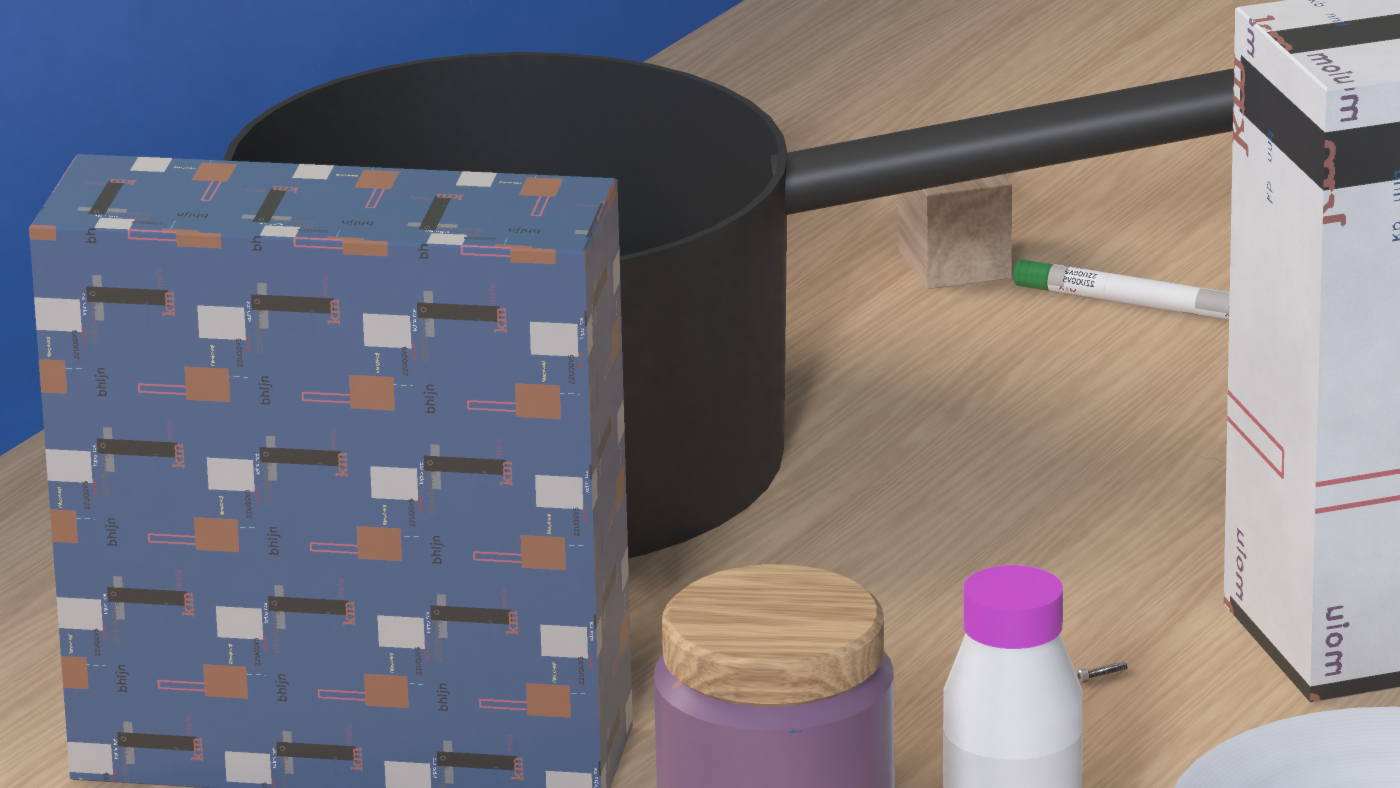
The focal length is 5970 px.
<question>Could you estimate how far the bottle at (x=1012, y=687) is from the camera in feet?</question>
<answer>5.9 ft</answer>
<question>How far does the camera sit from the block at (x=958, y=232) in feet?</question>
<answer>7.5 ft</answer>
<question>What distance separates the jar at (x=774, y=683) from the bottle at (x=1012, y=687) in feet?</question>
<answer>0.4 ft</answer>
<question>Guess how far the box at (x=335, y=474) is from the lens. (in feet)</question>
<answer>6.2 ft</answer>
<question>Length of the straight line joining the block at (x=958, y=232) and the box at (x=335, y=474) in feet?</question>
<answer>1.5 ft</answer>
